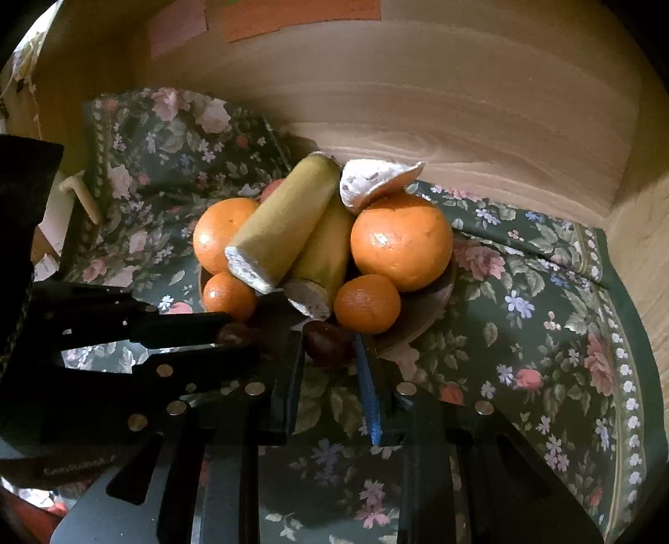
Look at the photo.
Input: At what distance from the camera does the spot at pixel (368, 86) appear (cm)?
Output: ~22.3 cm
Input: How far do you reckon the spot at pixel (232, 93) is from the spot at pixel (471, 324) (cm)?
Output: ~39.3 cm
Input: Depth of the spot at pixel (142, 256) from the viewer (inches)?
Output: ~9.3 in
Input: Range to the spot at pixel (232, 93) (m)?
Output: ~0.279 m
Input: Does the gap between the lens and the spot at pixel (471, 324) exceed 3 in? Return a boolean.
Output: True
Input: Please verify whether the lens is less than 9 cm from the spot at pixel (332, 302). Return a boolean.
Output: False
